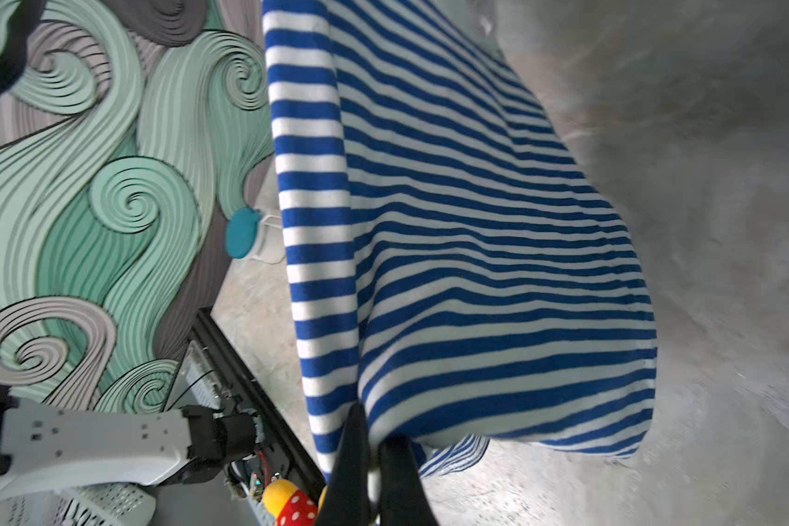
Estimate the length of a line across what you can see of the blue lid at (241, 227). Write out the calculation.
Physical size ≈ 8.3 cm
Edges: (233, 257), (248, 207)
Size in pixels = √((248 - 233)² + (257 - 207)²) = 52 px
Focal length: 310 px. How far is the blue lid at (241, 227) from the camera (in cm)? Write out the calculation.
Distance from the camera = focal length × physical size / size in pixels = 310 × 8.3 / 52 = 49.5 cm
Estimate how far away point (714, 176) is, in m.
0.265
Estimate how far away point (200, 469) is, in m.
0.412
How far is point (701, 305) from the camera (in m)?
0.255
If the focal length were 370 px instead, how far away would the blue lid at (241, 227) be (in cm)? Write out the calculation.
Distance from the camera = focal length × physical size / size in pixels = 370 × 8.3 / 52 = 59.1 cm
